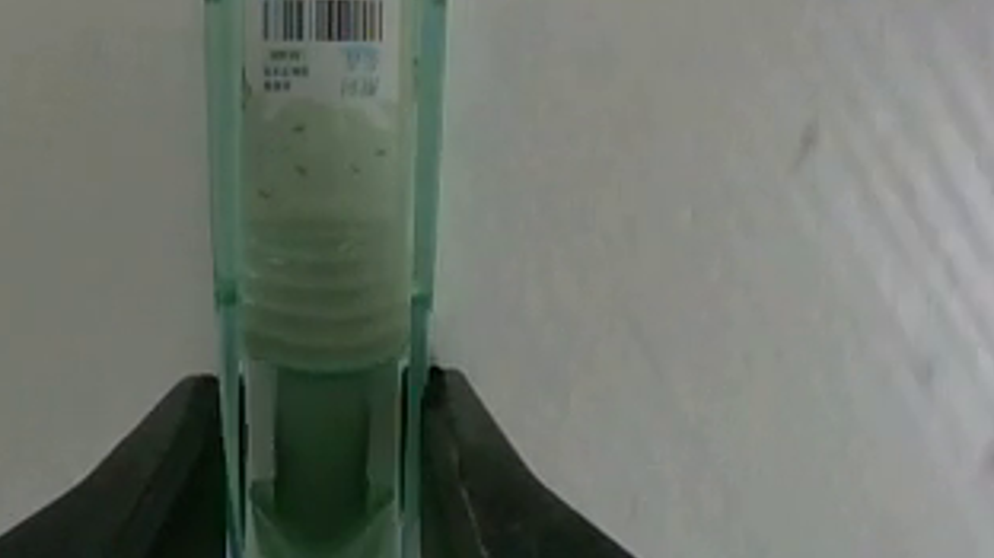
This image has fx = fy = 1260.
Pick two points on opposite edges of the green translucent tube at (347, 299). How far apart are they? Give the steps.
Actual size ≈ 2.6 cm
Opposite edges: (218, 299), (431, 299)
Apparent size = 431 - 218 = 213 px
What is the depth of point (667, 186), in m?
0.15
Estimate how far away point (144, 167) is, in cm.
16.0
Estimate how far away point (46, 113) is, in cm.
16.2
